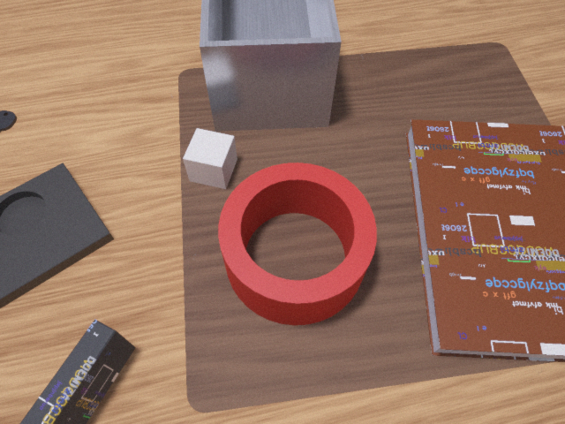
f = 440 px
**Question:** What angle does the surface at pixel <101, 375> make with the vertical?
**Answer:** Roughly 0 degrees

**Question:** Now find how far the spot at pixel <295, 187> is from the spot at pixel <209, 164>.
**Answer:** Roughly 70 mm

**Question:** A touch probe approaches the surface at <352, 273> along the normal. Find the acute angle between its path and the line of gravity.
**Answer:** Roughly 0 degrees

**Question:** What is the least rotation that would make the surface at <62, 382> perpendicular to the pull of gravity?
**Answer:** Roughly 0 degrees

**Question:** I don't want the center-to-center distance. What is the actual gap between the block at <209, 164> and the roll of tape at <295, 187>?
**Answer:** Roughly 30 mm

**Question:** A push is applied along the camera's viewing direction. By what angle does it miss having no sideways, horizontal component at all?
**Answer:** Roughly 30 degrees

